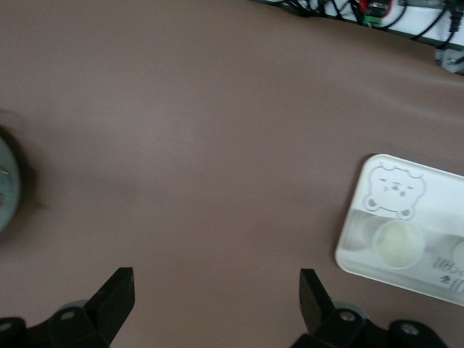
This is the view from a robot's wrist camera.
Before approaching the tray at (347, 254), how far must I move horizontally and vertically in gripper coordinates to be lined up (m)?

Move 0.214 meters right and 0.106 meters down.

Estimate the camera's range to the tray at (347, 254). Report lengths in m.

It's roughly 0.503 meters from the lens.

